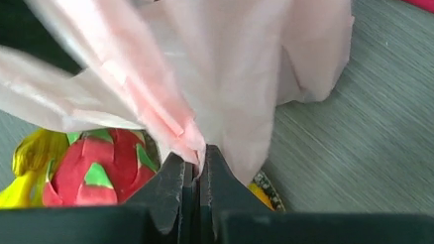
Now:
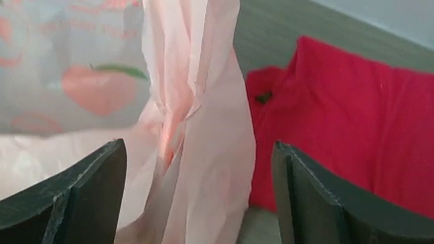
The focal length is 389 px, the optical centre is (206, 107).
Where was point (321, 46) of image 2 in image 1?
out of view
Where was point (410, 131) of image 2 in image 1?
out of view
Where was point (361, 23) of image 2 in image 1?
out of view
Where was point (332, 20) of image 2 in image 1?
out of view
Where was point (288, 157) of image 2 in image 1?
on the gripper
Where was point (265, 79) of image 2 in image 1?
out of view
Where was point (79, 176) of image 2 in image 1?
on the gripper
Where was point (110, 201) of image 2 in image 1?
on the gripper
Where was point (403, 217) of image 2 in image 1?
on the gripper
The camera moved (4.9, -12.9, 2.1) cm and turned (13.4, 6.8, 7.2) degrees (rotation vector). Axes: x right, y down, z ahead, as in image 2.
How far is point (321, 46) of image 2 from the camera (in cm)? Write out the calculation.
In image 1: out of view, so can't triangulate
Estimated depth ≈ 38.3 cm
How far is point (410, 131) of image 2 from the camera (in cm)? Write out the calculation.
In image 1: out of view, so can't triangulate
Estimated depth ≈ 32.4 cm
